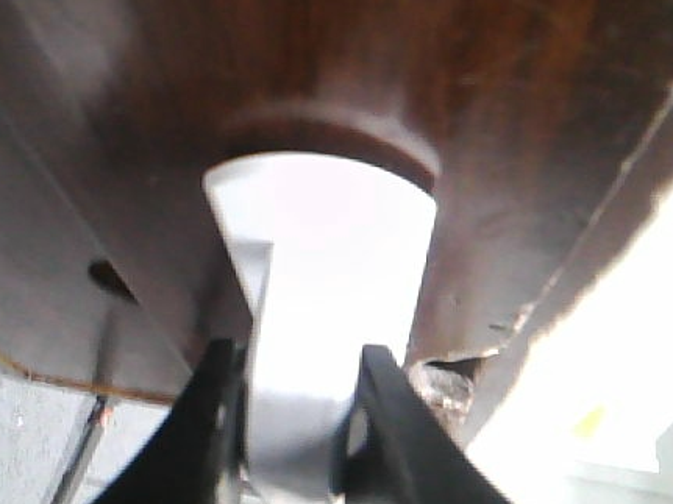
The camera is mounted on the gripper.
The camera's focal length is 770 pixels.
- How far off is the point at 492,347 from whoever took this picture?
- 147mm.
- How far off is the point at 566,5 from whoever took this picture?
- 71mm.
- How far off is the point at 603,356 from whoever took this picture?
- 200mm.
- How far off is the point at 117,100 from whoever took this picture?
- 89mm.
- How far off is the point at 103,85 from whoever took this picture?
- 87mm.
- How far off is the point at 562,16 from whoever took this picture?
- 72mm.
